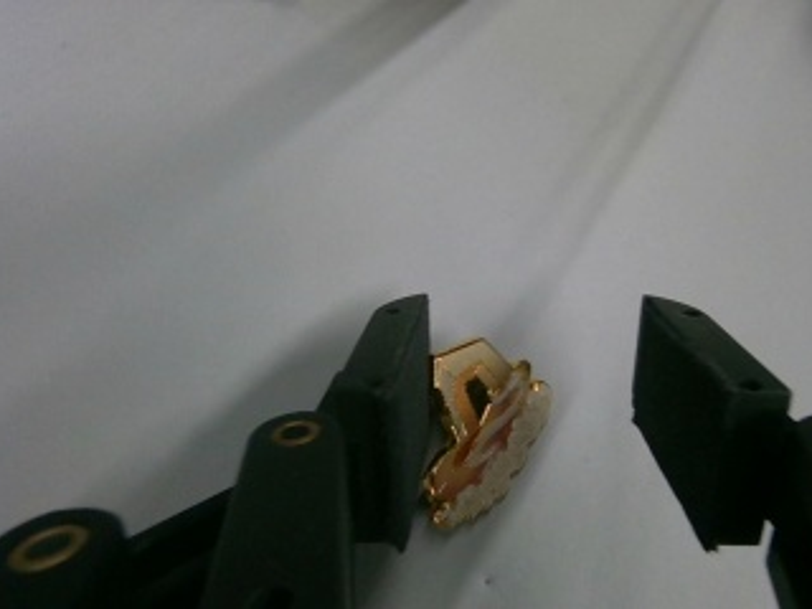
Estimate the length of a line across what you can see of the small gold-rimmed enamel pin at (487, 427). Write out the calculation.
True size ≈ 3.2 cm
Edges: (481, 514), (494, 352)
Size in the image = √((494 − 481)² + (514 − 352)²) = 163 px
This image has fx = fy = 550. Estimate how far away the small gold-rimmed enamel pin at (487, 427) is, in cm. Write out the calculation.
Depth = focal length × true size ÷ size in the image = 550 × 3.2 ÷ 163 = 10.8 cm
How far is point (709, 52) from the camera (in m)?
0.228
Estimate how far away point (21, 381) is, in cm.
8.8
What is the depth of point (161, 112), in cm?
11.6
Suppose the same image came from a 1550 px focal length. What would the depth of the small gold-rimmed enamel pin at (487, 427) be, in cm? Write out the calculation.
Depth = focal length × true size ÷ size in the image = 1550 × 3.2 ÷ 163 = 30.4 cm
